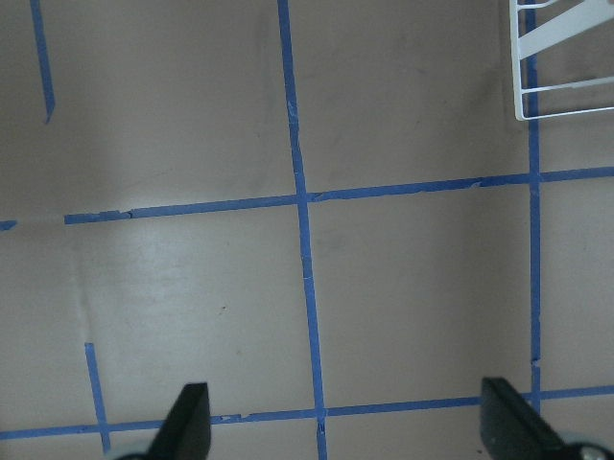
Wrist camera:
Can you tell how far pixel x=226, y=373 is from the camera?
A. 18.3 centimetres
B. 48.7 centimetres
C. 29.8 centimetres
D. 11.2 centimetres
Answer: B
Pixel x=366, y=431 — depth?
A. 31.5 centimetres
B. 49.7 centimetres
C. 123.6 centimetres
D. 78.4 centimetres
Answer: B
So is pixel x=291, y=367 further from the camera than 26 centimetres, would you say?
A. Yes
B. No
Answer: A
